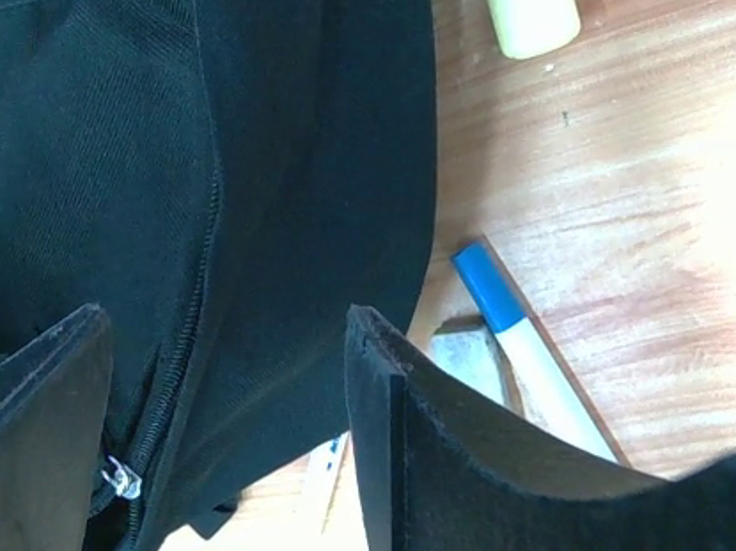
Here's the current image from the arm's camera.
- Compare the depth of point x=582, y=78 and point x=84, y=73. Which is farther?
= point x=582, y=78
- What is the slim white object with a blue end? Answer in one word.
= Marker
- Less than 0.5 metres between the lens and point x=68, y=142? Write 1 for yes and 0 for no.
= 1
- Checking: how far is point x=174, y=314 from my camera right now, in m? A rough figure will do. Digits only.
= 0.19
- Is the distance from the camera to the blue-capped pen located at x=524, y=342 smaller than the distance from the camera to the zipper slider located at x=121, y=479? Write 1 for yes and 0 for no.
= 0
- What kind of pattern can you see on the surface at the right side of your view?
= It has a light brown wood grain with streaky lines.
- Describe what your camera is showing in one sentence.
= Between my dark gripper fingers is a dark fabric item with a zipper, lying on a wooden surface beside a blue-and-white marker and a few other small objects.
